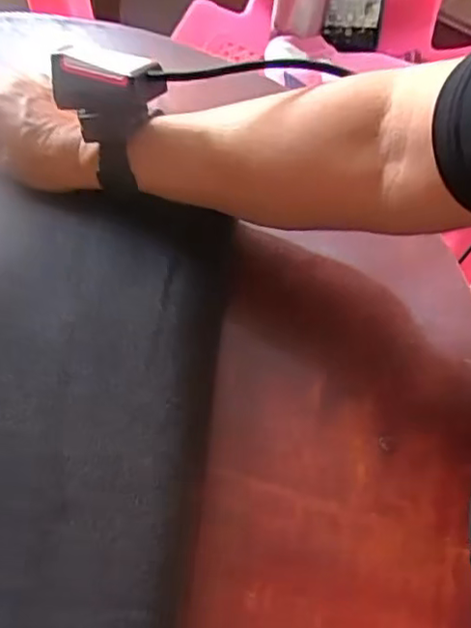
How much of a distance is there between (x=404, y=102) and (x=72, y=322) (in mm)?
231

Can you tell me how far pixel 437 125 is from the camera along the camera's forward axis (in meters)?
0.305

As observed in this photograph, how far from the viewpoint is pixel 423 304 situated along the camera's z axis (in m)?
0.415

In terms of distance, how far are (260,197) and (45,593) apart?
0.279 metres

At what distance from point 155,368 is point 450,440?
0.664ft

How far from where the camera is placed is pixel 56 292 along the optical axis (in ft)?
1.268

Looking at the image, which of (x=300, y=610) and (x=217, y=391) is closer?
(x=300, y=610)

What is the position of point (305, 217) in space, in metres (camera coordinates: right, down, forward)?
(0.045, -0.053, 0.375)

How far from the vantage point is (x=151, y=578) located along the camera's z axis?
11.45 inches

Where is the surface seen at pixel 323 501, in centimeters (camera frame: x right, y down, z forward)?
(5.9, 12.4, 33.5)

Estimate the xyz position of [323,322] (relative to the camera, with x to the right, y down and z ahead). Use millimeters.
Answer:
(65, 13, 407)

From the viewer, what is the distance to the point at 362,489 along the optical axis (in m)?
0.339

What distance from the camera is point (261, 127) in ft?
1.185

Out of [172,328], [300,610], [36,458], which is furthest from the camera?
[172,328]

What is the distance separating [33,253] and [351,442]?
0.256 m

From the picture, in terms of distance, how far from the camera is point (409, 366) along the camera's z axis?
0.389m

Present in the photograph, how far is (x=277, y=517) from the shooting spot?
329mm

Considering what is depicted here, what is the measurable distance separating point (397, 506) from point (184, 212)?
255mm

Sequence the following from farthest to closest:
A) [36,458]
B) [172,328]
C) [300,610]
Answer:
[172,328]
[36,458]
[300,610]

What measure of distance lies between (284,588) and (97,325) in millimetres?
210

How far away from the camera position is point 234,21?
0.792 metres

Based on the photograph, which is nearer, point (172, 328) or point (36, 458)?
point (36, 458)

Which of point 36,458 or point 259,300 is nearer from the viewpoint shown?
point 36,458
